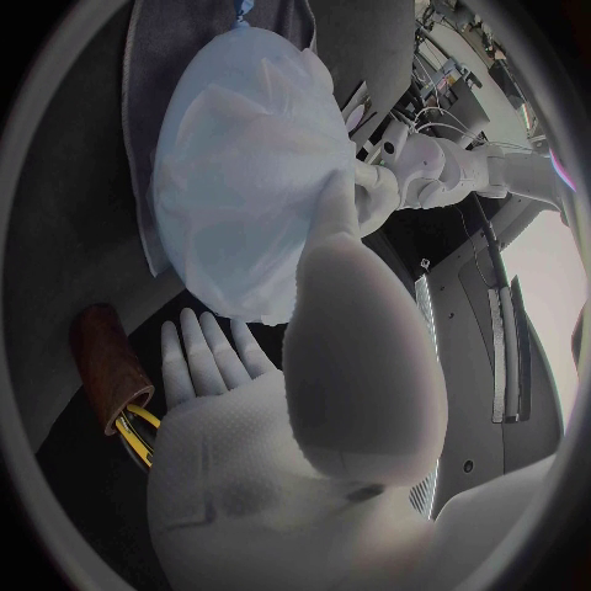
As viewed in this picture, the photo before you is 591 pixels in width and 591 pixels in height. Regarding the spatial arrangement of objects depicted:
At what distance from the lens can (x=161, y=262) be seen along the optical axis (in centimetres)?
19.1

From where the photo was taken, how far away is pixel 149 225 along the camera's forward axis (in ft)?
0.48
